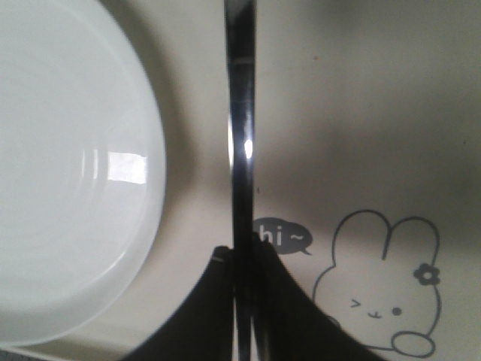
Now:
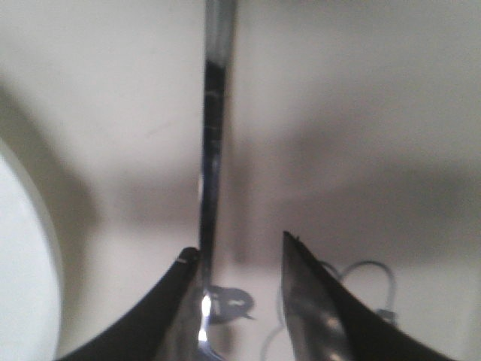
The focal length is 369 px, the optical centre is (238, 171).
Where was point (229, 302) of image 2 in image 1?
[290, 236]
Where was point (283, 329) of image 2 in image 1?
[334, 268]
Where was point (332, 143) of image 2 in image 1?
[405, 108]
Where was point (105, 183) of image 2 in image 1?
[208, 117]
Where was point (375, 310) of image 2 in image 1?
[419, 265]
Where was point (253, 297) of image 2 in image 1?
[313, 235]
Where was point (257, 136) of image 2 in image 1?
[341, 94]
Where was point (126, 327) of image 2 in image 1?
on the gripper
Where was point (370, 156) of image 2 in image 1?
[437, 124]
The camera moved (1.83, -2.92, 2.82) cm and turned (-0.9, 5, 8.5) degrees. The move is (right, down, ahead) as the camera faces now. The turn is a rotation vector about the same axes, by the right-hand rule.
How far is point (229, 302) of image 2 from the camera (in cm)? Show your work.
Match in image 1: (290, 236)
Lens distortion: small
Without the rotation = (290, 236) rotated by (0.9, -5, -8.5) degrees = (266, 224)
Parallax in y = 224 - 302 = -78 px
Pixels from centre = 224 - 171 = 53 px
Depth = (focal length * move down - pixels from centre * move ahead) / parallax = (369 * (-2.92) - 53 * 2.82) / (-78) = (-1077.48 - 149.46) / (-78) = -1226.94 / (-78) = 15.7 cm
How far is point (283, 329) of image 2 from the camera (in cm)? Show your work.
Match in image 1: (334, 268)
Lens distortion: small
Without the rotation = (334, 268) rotated by (0.9, -5, -8.5) degrees = (313, 247)
Parallax in y = 247 - 329 = -82 px
Pixels from centre = 247 - 171 = 76 px
Depth = (focal length * move down - pixels from centre * move ahead) / parallax = (369 * (-2.92) - 76 * 2.82) / (-82) = (-1077.48 - 214.32) / (-82) = -1291.8 / (-82) = 15.8 cm
